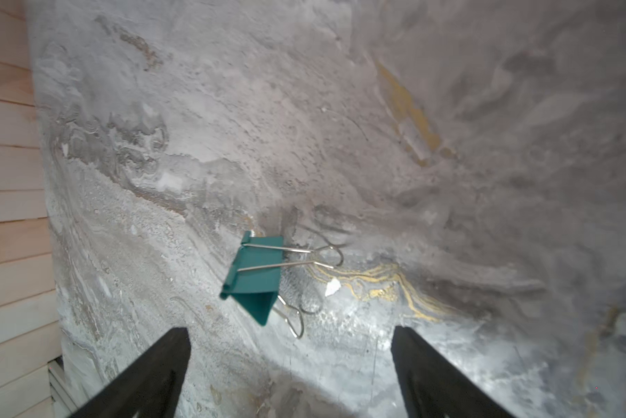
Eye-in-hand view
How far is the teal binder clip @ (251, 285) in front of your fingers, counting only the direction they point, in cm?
1.7 cm

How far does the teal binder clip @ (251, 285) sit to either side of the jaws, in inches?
Left 0.8 in

